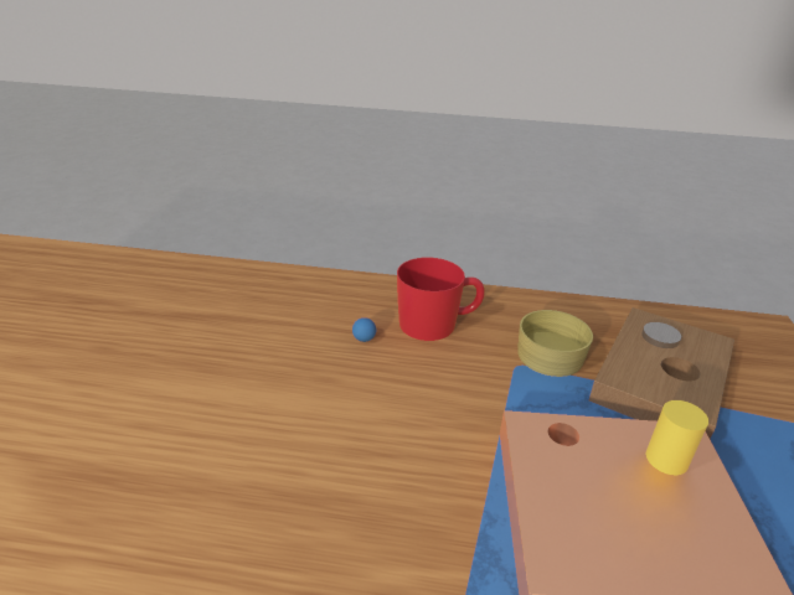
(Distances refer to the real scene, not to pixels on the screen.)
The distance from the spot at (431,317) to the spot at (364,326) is 7.8 cm.
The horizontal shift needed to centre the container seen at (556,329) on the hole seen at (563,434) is 15.7 cm.
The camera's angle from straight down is 57°.
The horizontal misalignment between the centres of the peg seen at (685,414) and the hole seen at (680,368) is 14.6 cm.
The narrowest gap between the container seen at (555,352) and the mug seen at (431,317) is 5.7 cm.
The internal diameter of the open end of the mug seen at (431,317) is 7.8 cm.
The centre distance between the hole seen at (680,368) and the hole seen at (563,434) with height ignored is 18.3 cm.
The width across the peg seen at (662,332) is 4.0 cm.
